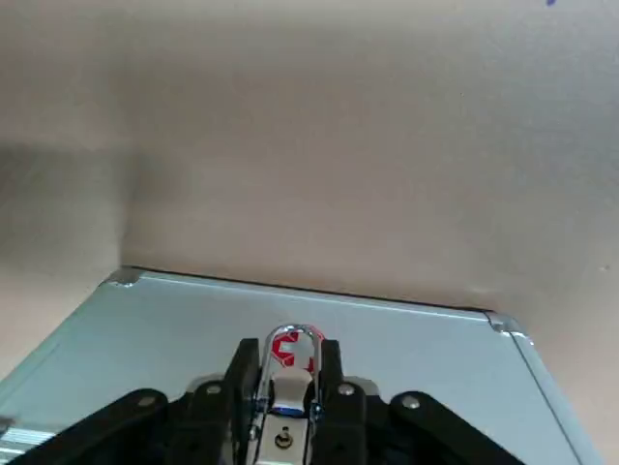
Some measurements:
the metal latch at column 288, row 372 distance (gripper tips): 0.5 centimetres.
